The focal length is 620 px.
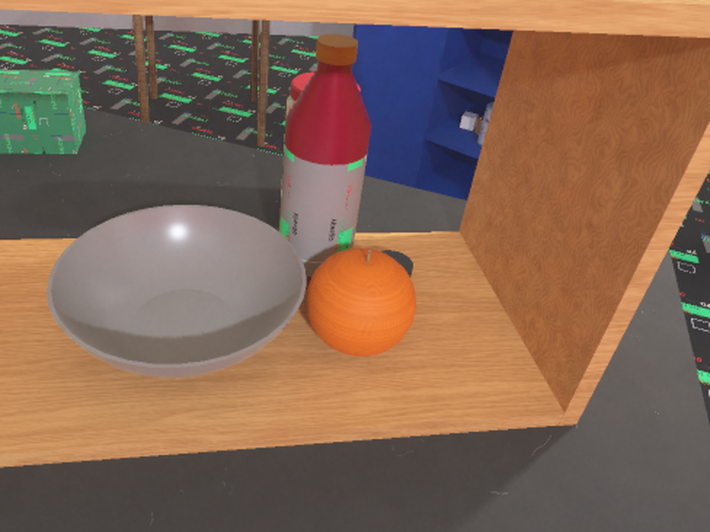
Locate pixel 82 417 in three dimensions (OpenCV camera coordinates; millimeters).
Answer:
(-183, 102, 409)

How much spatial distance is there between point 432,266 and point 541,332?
0.426 feet

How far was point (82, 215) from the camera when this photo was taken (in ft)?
1.999

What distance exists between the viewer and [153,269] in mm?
516

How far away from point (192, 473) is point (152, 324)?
127 mm

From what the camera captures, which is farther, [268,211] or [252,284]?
[268,211]

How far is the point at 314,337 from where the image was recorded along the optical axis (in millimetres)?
497

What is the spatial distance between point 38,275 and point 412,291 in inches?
12.45

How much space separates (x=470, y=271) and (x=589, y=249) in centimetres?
17.0

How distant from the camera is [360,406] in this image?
44.9 cm

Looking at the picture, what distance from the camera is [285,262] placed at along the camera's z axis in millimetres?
500

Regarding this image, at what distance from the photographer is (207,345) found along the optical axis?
1.541 feet

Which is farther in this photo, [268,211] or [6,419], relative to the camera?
[268,211]

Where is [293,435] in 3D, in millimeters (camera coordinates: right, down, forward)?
(-43, 116, 426)

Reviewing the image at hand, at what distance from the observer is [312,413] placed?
0.438 metres

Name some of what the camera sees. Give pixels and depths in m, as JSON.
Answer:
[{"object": "bottle", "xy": [325, 157], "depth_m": 0.462}, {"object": "bowl", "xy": [176, 289], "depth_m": 0.514}, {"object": "box", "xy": [13, 111], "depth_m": 0.656}]

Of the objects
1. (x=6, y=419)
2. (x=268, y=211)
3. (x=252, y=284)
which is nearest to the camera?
(x=6, y=419)

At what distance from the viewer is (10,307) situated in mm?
478
